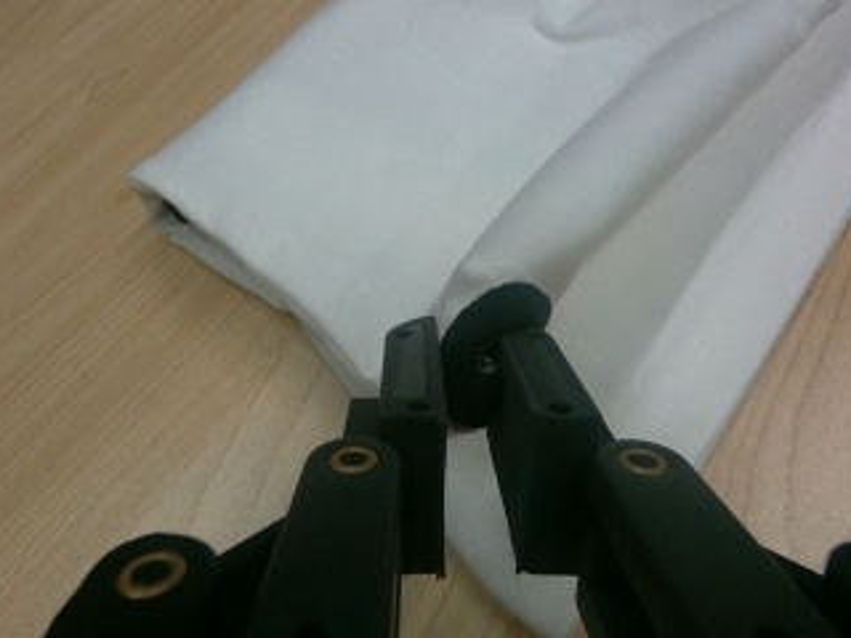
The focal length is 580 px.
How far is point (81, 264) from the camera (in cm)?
19.1
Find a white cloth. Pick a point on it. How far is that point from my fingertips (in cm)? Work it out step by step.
Where the fingertips would meet: pixel (459, 353), depth: about 11.2 cm
White cloth: pixel (615, 152), depth: about 14.4 cm
Forward = object depth - fingertip depth = 14.4 - 11.2 = 3.2 cm
Right of the fingertips: about 4.2 cm
Down from the fingertips: about -4.8 cm
Total distance = sqrt(forward^2 + right^2 + down^2) = sqrt(3.2^2 + 4.2^2 + (-4.8)^2) = 7.1 cm
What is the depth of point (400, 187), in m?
0.16
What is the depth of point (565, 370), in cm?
8.5
